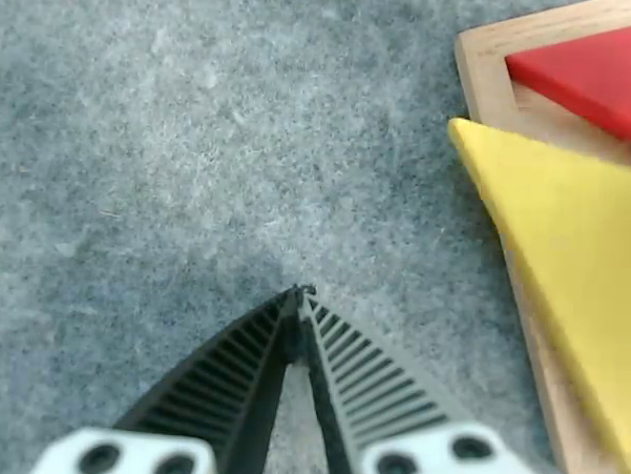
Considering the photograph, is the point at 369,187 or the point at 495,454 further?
the point at 369,187

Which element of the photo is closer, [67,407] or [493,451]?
[493,451]

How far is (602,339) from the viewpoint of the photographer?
0.113 meters

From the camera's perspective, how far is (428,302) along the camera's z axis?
0.132 meters

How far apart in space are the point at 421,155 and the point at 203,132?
65 mm

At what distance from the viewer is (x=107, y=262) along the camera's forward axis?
14.0 cm

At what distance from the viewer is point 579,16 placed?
0.126m

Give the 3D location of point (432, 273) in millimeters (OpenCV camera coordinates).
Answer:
(33, 10, 133)

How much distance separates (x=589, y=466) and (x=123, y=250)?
0.448 ft

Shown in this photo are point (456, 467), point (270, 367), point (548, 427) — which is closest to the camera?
point (456, 467)

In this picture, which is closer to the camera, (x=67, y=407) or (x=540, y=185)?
(x=540, y=185)

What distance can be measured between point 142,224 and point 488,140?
99mm

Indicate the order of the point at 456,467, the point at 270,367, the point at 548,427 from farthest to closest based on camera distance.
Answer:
the point at 548,427, the point at 270,367, the point at 456,467

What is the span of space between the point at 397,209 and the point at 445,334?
0.121ft

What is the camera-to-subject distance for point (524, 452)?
0.127m

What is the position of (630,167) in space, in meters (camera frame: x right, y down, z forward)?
(0.084, -0.019, 0.128)

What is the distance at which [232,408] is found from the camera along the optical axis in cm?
8.3

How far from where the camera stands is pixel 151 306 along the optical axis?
0.138 m

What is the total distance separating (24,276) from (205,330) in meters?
0.058

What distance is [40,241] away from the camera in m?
0.143

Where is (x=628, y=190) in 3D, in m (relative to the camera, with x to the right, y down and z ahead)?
(0.072, -0.011, 0.109)

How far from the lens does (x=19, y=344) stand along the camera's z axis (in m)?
0.140

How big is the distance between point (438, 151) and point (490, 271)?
0.120ft
